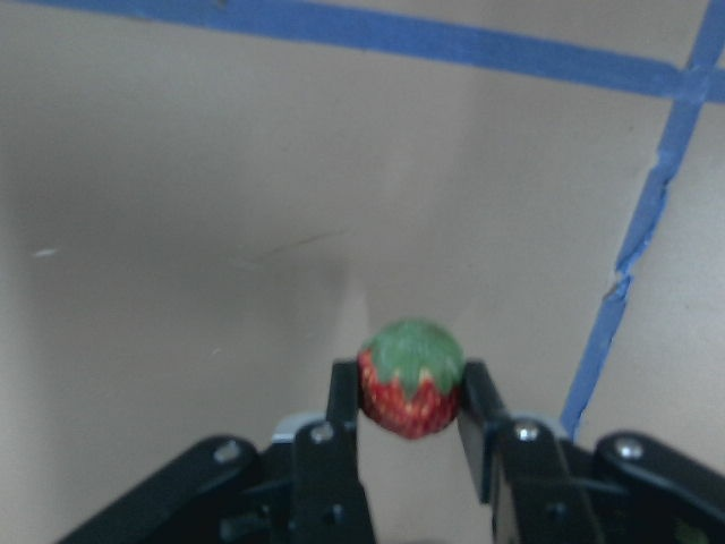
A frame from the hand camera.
Input: For a 60 mm opening, is the strawberry narrow enough? Return a boolean.
Output: true
Input: depth of the strawberry
(Unit: mm)
Output: 139 mm
